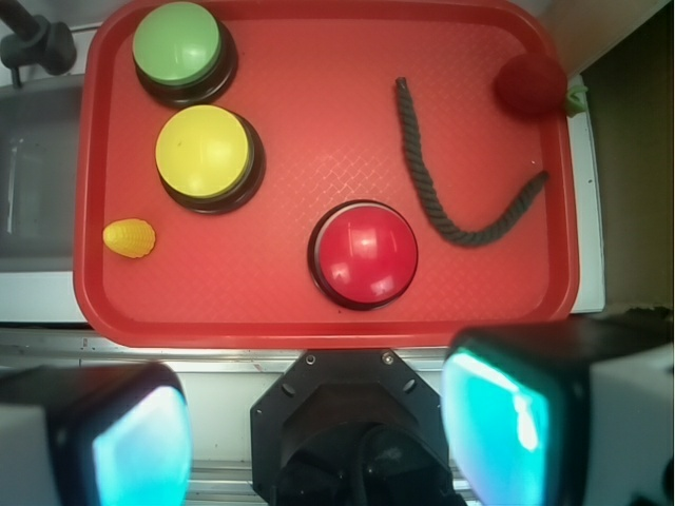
In this image, the depth of the red button at column 362, row 255 is roughly 24.9 centimetres.
The red strawberry toy at column 531, row 84 sits 26.6 centimetres from the camera.
The straight-line distance between the point at column 237, row 489 and the red tray at column 316, row 315 is 15.5 centimetres.
